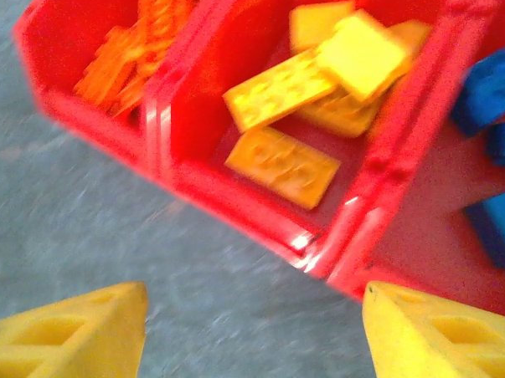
What's the approach distance from the fingertips to the yellow legos @ [318, 85]? I need it in m. Digits only.
0.140
how far to strafe and how far to raise or lower to aim at the yellow legos @ [318, 85]
I need it in m.
right by 0.040, then up by 0.033
